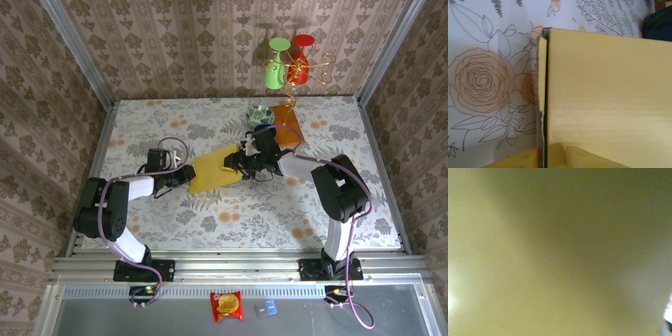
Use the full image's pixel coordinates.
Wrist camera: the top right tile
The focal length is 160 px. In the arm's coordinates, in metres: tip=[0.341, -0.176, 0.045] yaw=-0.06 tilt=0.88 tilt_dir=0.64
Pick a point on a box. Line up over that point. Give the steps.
Box: pixel (609, 89)
Going straight down, the gripper lands at: (553, 155)
Gap right in the image ≈ 0.030 m
Gap up in the image ≈ 0.040 m
Image right, in the arm's axes = (cos(yaw), sin(yaw)) = (cos(-0.06), sin(-0.06)) = (0.998, -0.060)
Image up, in the arm's axes = (-sin(yaw), cos(yaw)) = (0.060, 0.998)
Move = gap right × image right + gap up × image up = 0.030 × (0.998, -0.060) + 0.040 × (0.060, 0.998) = (0.032, 0.038) m
Goal = tip + move = (0.341, -0.176) + (0.032, 0.038) = (0.373, -0.138) m
Distance to move = √(0.032² + 0.038²) = 0.050 m
Lined up before the move (within 0.02 m)? 0.050 ≥ 0.02, so no
